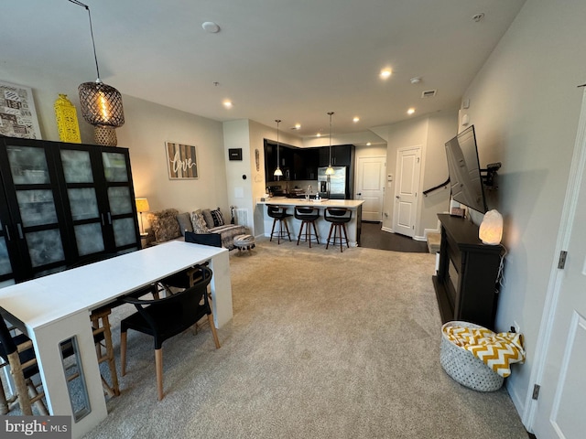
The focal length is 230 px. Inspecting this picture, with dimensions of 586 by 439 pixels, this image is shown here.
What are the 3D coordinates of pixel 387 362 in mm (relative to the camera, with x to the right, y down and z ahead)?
(789, 1192, 1913)

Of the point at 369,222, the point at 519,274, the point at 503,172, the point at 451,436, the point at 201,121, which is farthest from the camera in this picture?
the point at 369,222

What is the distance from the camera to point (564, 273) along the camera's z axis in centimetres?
121

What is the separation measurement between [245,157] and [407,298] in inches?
171

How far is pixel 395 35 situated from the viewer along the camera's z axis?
2.18m

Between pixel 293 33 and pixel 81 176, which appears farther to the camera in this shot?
pixel 81 176

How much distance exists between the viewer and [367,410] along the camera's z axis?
1512mm

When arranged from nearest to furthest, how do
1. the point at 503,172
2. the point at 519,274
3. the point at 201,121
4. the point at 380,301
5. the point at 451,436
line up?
1. the point at 451,436
2. the point at 519,274
3. the point at 503,172
4. the point at 380,301
5. the point at 201,121

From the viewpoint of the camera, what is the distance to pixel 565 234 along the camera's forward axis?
1.21 metres

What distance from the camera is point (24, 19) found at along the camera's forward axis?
1910 mm

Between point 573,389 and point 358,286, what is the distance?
7.12 ft

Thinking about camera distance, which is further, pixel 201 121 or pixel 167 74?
pixel 201 121

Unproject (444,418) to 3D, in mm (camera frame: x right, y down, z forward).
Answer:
(955, 1255, 1449)

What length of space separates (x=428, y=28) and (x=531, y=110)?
3.85 feet

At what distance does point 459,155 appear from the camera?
234 centimetres

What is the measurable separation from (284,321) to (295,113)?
4046 mm

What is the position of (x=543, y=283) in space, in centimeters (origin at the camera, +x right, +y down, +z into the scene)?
(149, 38, 137)

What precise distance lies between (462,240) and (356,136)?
227 inches

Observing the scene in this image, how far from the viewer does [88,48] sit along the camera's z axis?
2354 millimetres

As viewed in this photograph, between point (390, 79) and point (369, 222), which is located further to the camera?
point (369, 222)

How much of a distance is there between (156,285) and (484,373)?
2.85 m

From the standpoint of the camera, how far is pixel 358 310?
8.76 feet

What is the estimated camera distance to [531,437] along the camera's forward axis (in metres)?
1.34
